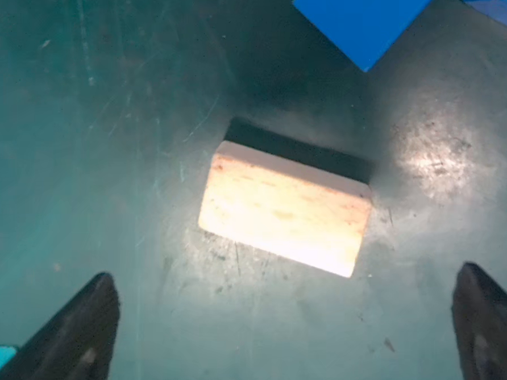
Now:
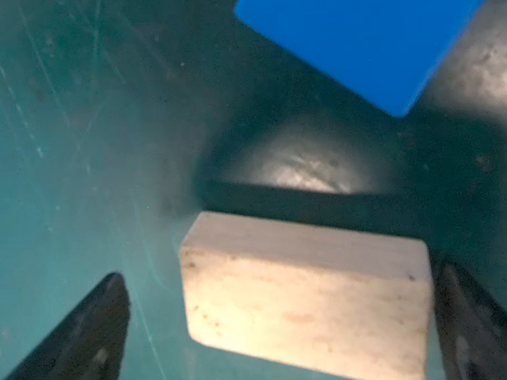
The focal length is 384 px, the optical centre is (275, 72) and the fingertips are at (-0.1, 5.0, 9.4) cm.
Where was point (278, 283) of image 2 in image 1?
[277, 187]
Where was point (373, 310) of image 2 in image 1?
[334, 213]
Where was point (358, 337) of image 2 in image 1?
[320, 232]
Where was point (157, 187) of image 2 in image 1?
[181, 120]
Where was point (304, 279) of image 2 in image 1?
[296, 187]
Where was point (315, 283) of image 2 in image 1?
[302, 190]
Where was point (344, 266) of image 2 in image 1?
[322, 182]
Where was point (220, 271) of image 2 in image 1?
[239, 174]
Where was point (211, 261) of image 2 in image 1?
[234, 166]
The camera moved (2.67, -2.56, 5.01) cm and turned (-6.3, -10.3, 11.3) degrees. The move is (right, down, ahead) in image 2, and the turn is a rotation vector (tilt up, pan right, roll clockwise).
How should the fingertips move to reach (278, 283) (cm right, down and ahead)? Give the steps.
Match in image 1: (277, 187)
Lens distortion: small
Without the rotation = (277, 187) rotated by (6.3, 10.3, -11.3) degrees = (364, 135)
Shift in y = 135 - 283 = -148 px
Pixels from centre = 135 - 72 = 63 px
Depth = (focal length × move down - pixels from centre × move ahead) / shift = (384 × (-2.56) - 63 × 5.01) / (-148) = (-983.04 - 315.63) / (-148) = -1298.67 / (-148) = 8.8 cm
Right of the camera ≈ 0.1 cm
Down from the camera ≈ 4.5 cm
Offset = (right, down, depth) - fingertips = (0.1, 4.5, 8.8) - (-0.1, 5.0, 9.4) = (0.2, -0.5, -0.6) cm
Would closing now pinch that exact spot? yes
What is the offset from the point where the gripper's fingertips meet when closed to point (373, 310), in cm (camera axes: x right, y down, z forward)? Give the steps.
Match in image 1: (334, 213)
Lens distortion: small
Without the rotation = (334, 213) rotated by (6.3, 10.3, -11.3) degrees = (427, 152)
Shift in y = 152 - 310 = -158 px
Pixels from centre = 152 - 72 = 80 px
Depth = (focal length × move down - pixels from centre × move ahead) / shift = (384 × (-2.56) - 80 × 5.01) / (-158) = (-983.04 - 400.8) / (-158) = -1383.84 / (-158) = 8.8 cm
Right of the camera ≈ 2.2 cm
Down from the camera ≈ 5.1 cm
Offset = (right, down, depth) - fingertips = (2.2, 5.1, 8.8) - (-0.1, 5.0, 9.4) = (2.3, 0.1, -0.6) cm
Would closing now pinch that exact spot? maybe
